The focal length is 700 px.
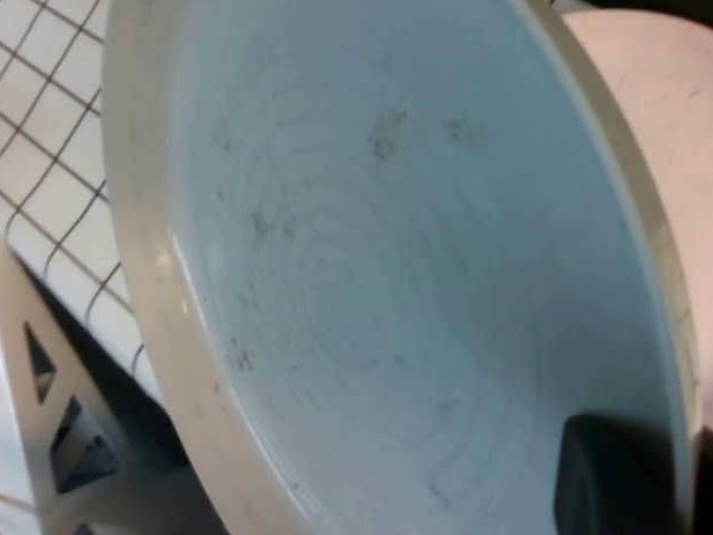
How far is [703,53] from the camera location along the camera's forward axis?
30.9 cm

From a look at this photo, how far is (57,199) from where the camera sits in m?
0.477

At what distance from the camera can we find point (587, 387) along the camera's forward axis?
11.9 cm

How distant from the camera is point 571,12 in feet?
1.167

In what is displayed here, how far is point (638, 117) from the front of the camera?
316 mm

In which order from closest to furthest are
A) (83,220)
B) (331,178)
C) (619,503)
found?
(619,503) → (331,178) → (83,220)

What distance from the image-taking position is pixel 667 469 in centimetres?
10.7

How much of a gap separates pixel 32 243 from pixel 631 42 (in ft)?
1.270

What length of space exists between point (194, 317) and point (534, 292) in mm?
148

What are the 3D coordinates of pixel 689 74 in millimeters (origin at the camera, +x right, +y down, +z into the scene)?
(145, -84, 309)

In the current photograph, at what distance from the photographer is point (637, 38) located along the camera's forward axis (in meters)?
0.324

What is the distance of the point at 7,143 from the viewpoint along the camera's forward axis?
50.9cm

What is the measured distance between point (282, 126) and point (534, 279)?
0.078 metres

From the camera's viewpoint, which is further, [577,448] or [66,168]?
[66,168]

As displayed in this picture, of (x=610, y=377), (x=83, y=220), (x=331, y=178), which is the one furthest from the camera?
(x=83, y=220)

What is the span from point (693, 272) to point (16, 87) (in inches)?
18.49

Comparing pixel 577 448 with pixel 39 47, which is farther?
pixel 39 47

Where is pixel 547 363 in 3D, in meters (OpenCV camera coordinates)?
(0.035, 0.017, 0.127)

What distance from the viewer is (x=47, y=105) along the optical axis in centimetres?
50.0

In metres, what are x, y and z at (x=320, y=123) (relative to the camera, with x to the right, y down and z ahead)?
(-0.008, -0.033, 0.160)

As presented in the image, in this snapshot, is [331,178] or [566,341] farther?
[331,178]

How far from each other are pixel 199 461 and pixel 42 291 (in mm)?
313

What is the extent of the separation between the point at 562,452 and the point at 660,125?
0.783 ft
